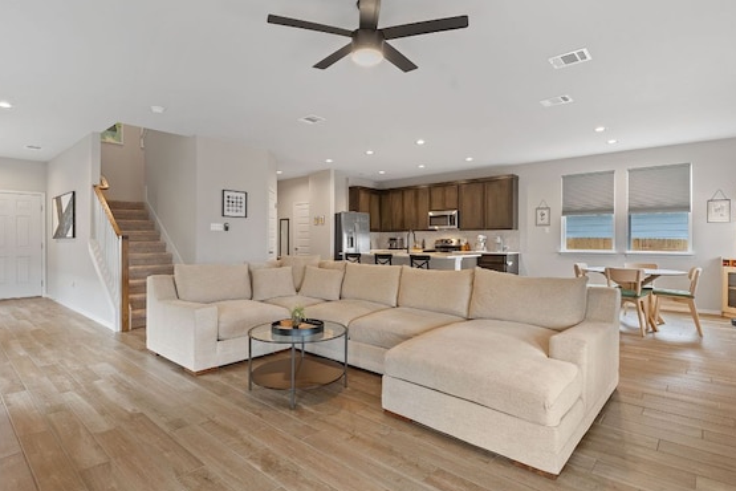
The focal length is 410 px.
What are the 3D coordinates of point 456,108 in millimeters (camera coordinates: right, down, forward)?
(1030, -1587, 4738)

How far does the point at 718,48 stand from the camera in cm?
323

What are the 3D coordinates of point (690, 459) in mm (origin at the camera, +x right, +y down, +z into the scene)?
(1754, 1166, 2192)

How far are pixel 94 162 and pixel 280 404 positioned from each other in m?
5.18

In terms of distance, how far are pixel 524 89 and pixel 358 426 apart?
3.54 meters

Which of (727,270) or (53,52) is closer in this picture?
(53,52)

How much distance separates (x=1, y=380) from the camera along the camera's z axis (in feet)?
11.3

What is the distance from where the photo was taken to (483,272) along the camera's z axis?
3733 mm

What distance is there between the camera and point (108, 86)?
160 inches

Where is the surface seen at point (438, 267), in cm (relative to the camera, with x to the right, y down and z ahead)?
(147, 46, 850)

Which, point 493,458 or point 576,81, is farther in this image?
point 576,81

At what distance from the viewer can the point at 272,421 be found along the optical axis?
266cm

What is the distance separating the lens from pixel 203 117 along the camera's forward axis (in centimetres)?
511

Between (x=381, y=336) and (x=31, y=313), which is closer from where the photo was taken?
(x=381, y=336)

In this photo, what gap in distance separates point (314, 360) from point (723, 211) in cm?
662

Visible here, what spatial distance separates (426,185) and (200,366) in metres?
7.09

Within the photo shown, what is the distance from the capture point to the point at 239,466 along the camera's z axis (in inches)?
84.3

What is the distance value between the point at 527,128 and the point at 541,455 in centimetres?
460

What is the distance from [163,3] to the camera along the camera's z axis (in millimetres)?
2654

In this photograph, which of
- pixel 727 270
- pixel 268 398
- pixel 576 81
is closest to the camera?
pixel 268 398

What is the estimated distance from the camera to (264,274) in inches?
188

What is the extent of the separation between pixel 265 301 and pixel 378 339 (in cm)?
167

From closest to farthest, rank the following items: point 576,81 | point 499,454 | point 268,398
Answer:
point 499,454 → point 268,398 → point 576,81
